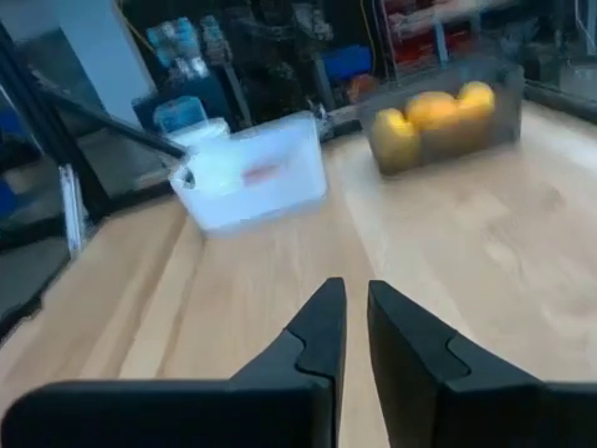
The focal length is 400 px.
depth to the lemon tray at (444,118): 475 mm
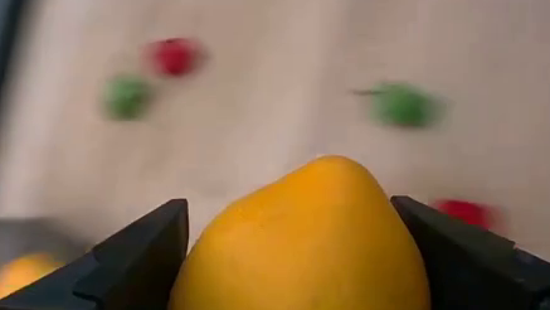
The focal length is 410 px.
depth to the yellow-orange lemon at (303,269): 71 mm
